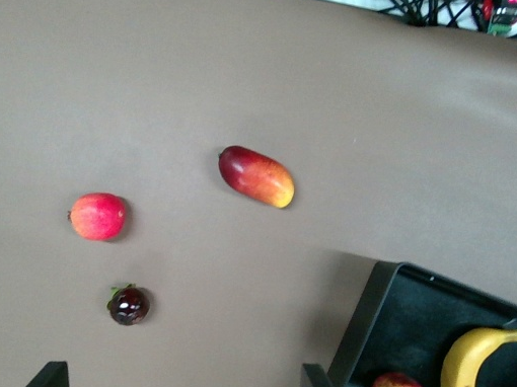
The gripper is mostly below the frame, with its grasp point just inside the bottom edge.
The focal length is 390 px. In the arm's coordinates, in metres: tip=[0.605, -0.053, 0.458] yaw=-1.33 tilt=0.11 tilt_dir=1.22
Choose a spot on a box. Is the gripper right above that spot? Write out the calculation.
Box: at (367, 314)
Spot straight below the gripper: (229, 266)
Gap right in the image ≈ 0.193 m
Gap up in the image ≈ -0.063 m
Image right, in the arm's axes = (cos(yaw), sin(yaw)) = (cos(-1.33), sin(-1.33)) = (0.238, -0.971)
Image up, in the arm's axes = (-sin(yaw), cos(yaw)) = (0.971, 0.238)
Move = gap right × image right + gap up × image up = 0.193 × (0.238, -0.971) + (-0.063) × (0.971, 0.238) = (-0.015, -0.202) m
Goal = tip + move = (0.605, -0.053) + (-0.015, -0.202) = (0.590, -0.255) m
Distance to move = √((-0.015)² + (-0.202)²) = 0.203 m
Lined up (within 0.02 m)? 0.203 ≥ 0.02, so no
